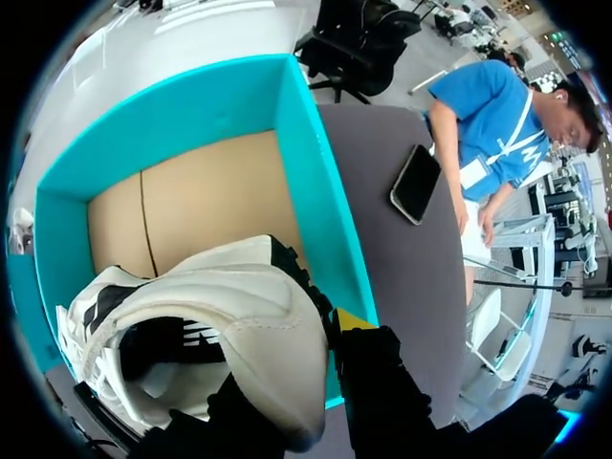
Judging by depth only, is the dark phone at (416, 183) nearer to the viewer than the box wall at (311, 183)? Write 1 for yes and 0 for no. 0
